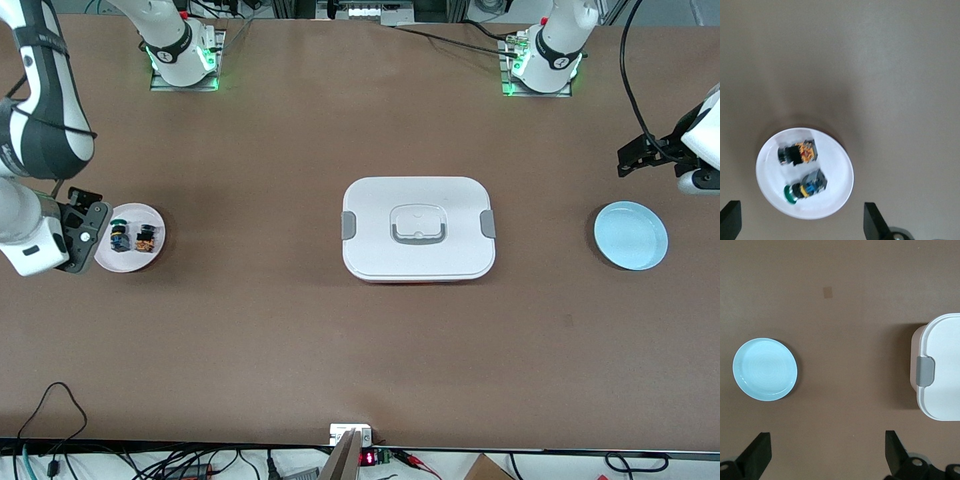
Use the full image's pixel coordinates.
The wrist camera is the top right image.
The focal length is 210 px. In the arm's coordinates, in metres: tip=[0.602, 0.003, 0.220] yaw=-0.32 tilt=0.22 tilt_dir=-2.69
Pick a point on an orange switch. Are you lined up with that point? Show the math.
Orange switch: pixel (798, 153)
Going straight down, the gripper lands at: (830, 131)
Error right in the image ≈ -0.052 m
Error up in the image ≈ -0.034 m
Image right, in the arm's axes = (cos(yaw), sin(yaw)) = (cos(-0.32), sin(-0.32)) = (0.949, -0.315)
Image up, in the arm's axes = (-sin(yaw), cos(yaw)) = (0.315, 0.949)
Move = error right × image right + error up × image up = -0.052 × (0.949, -0.315) + (-0.034) × (0.315, 0.949) = (-0.060, -0.016) m
New position = tip + move = (0.602, 0.003) + (-0.060, -0.016) = (0.542, -0.013) m
Distance to move = √((-0.060)² + (-0.016)²) = 0.062 m
Lined up (within 0.02 m)? 0.062 ≥ 0.02, so no
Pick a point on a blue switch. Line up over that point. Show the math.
Blue switch: pixel (805, 187)
Going straight down, the gripper lands at: (830, 131)
Error right in the image ≈ -0.041 m
Error up in the image ≈ -0.096 m
Image right, in the arm's axes = (cos(yaw), sin(yaw)) = (cos(-0.32), sin(-0.32)) = (0.949, -0.315)
Image up, in the arm's axes = (-sin(yaw), cos(yaw)) = (0.315, 0.949)
Move = error right × image right + error up × image up = -0.041 × (0.949, -0.315) + (-0.096) × (0.315, 0.949) = (-0.069, -0.078) m
New position = tip + move = (0.602, 0.003) + (-0.069, -0.078) = (0.533, -0.075) m
Distance to move = √((-0.069)² + (-0.078)²) = 0.104 m
Lined up already (within 0.02 m)? 0.104 ≥ 0.02, so no
